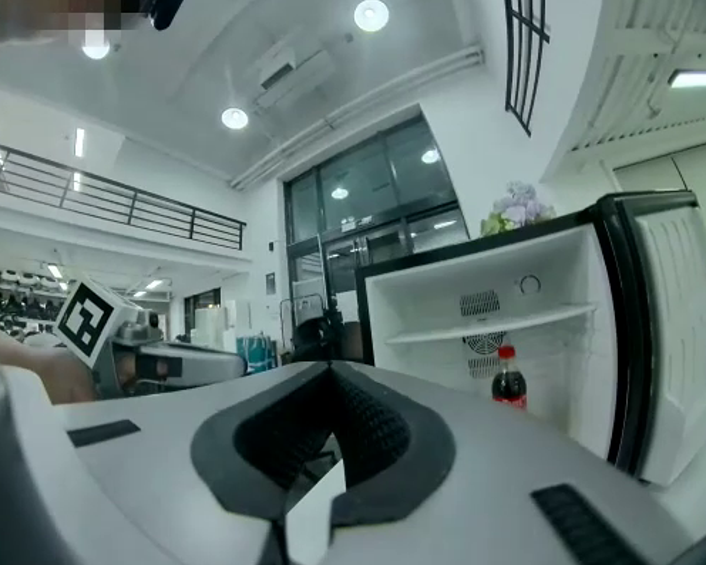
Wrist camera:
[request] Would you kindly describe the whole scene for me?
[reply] A gripper is in the foreground of a large, white-walled indoor space with round ceiling lights, a railed upper level and tall dark-framed windows. To the right, a small fridge stands open with a red-capped bottle of dark drink inside and pale purple flowers on top. On the left, there is a black-and-white square marker and part of another device.
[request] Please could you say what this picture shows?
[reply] The picture shows a wide-angle view over a gripper towards an open mini fridge holding a bottle of dark drink, in a tall indoor space.
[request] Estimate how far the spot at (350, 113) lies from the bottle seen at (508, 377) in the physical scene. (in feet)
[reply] Best guess: 16.4 feet.
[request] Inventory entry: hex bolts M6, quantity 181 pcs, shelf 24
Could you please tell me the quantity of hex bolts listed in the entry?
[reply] 181 pcs
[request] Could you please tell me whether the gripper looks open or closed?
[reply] It looks slightly open.
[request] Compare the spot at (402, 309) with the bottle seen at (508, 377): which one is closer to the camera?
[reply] It looks like the bottle seen at (508, 377) is nearer.
